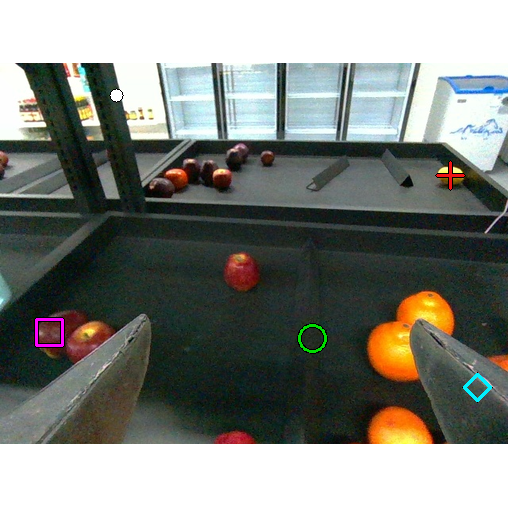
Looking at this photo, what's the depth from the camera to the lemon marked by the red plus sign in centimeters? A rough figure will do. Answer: 120
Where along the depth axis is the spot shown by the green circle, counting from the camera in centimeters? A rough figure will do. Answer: 59
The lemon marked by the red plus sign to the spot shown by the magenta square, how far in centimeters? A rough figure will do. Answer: 136
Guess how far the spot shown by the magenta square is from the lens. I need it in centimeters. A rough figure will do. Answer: 55
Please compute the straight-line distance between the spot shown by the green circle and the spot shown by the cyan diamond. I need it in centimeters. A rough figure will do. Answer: 53
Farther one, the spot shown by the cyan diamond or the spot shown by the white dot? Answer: spot shown by the white dot
